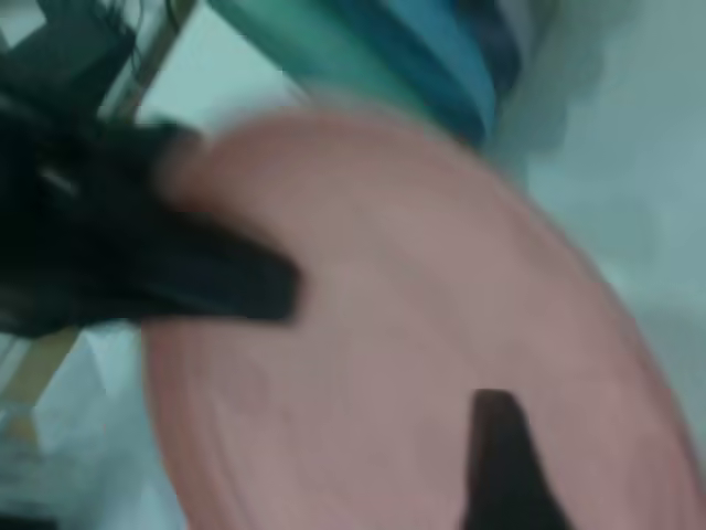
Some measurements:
Query: Estimate the distance between the camera and point 666,81. (Unit: centimetres)
Result: 34.0
Query: Tell me the distance between the camera and point 654,343. (Unit: centimetres)
Result: 31.2
Query: Looking at this photo, is point 164,493 farther from the camera than point 662,104?
Result: Yes
Query: So how far away from us is point 666,370 in this picture, in centimetres?
Result: 30.5
Query: i need the depth for point 578,33
(Unit: centimetres)
Result: 38.6
Query: Judge whether point 651,84 lies more than 20 cm away from the camera.
Result: Yes
Query: So how far is point 654,343 from point 666,370, in centimetres?
Result: 1.3
